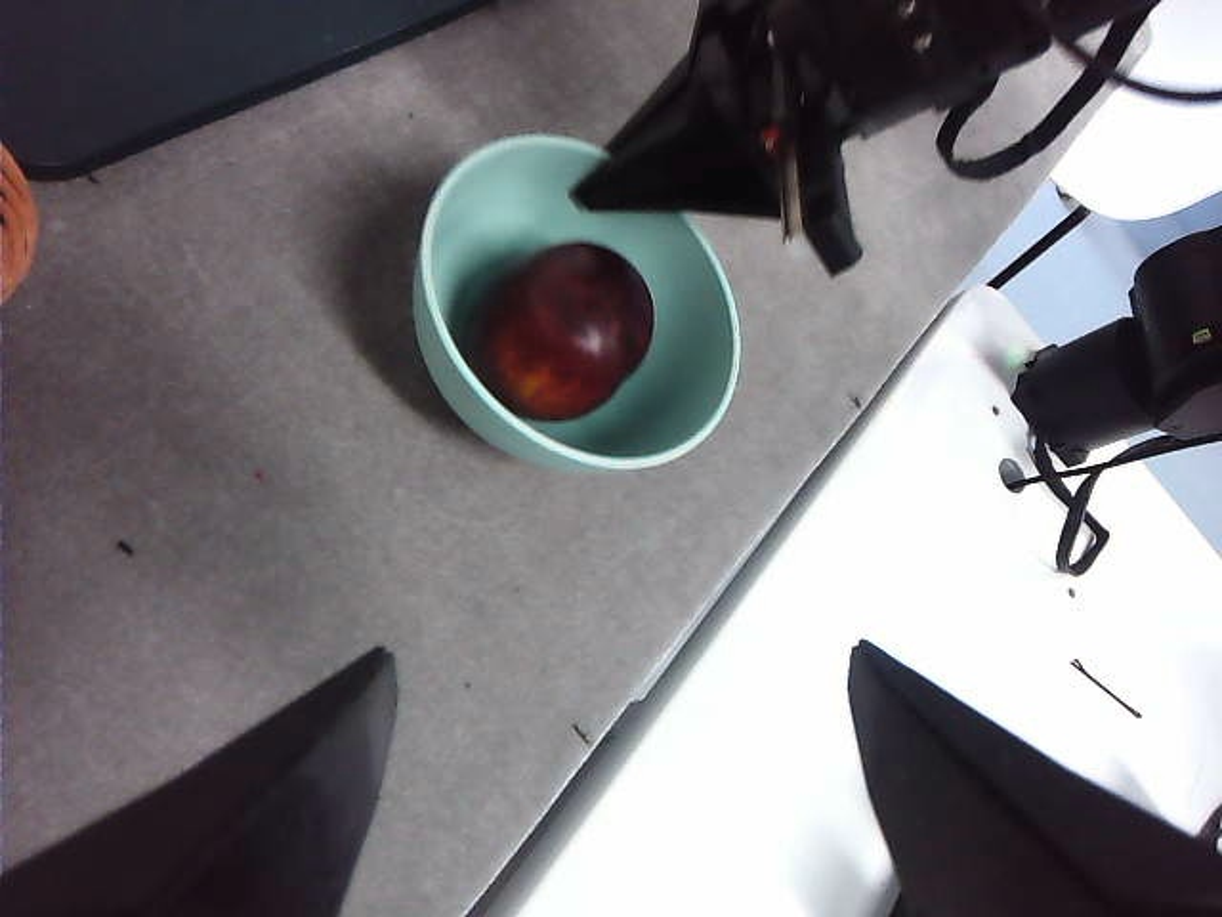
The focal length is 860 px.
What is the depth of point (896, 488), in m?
0.43
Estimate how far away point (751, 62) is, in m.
0.28
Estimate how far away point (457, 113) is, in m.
0.36
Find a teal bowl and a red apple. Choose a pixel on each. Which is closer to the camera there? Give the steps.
Teal bowl: pixel (503, 209), depth ≈ 32.1 cm
Red apple: pixel (562, 329), depth ≈ 29.0 cm
Comparison: 29.0 < 32.1
Closer to the camera: red apple
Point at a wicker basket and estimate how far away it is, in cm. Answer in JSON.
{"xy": [20, 214], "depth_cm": 21.1}
